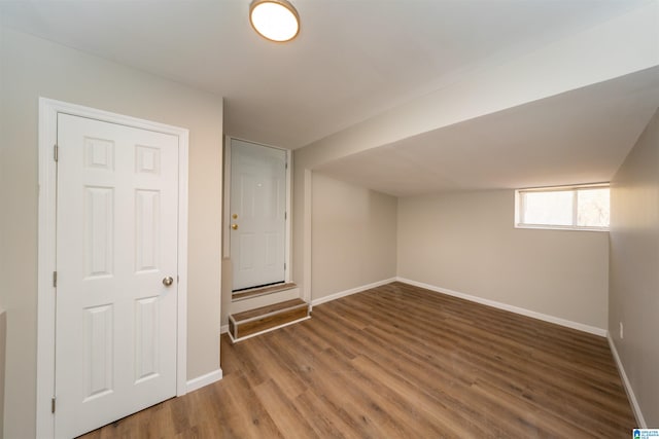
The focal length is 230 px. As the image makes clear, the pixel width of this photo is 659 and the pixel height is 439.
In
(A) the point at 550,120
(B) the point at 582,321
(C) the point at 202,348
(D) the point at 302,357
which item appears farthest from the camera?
(B) the point at 582,321

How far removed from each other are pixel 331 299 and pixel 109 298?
9.32 ft

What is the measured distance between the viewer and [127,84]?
1.58m

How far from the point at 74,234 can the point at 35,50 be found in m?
1.08

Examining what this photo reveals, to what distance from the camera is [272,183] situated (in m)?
3.36

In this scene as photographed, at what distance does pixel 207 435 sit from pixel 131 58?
249 cm

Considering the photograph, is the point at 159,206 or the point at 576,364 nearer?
the point at 159,206

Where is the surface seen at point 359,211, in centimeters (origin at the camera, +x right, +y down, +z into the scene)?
(56, -15, 424)

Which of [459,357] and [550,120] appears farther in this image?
[459,357]

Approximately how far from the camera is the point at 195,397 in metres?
1.77

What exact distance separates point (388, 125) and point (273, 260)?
7.84 feet

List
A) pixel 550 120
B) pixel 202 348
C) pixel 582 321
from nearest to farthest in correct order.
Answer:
pixel 550 120 → pixel 202 348 → pixel 582 321

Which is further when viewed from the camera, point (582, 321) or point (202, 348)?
point (582, 321)

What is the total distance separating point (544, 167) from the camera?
239 cm

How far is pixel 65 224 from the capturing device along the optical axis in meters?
1.39

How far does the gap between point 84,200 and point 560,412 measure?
353cm

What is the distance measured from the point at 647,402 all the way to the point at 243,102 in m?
3.56

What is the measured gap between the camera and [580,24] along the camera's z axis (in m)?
1.16

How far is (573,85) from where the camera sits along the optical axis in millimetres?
1237

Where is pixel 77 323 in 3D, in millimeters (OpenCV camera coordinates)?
(-1579, 652, 1440)

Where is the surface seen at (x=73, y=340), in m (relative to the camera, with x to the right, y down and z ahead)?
(-1.59, 0.76, 1.43)

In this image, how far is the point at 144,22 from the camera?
1.23 m

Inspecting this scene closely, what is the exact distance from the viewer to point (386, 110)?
84.7 inches
